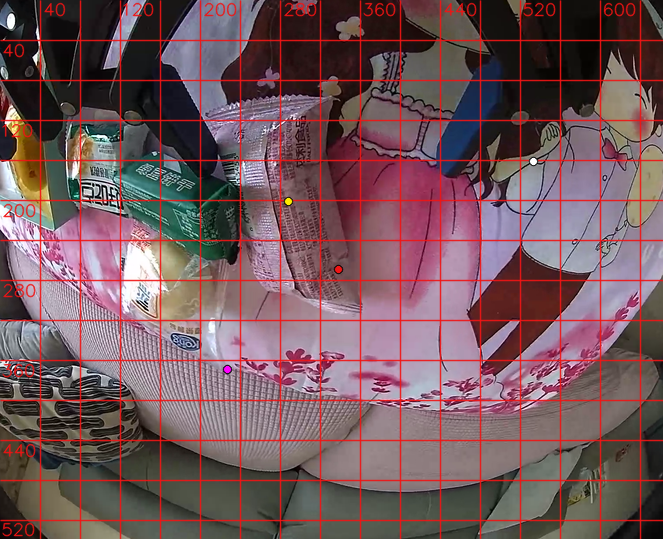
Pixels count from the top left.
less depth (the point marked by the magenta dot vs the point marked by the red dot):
point marked by the red dot
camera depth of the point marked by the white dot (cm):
9.8
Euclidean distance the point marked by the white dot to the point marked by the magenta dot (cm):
29.9
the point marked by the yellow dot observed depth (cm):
10.4
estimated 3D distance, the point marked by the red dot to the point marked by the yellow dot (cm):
4.3
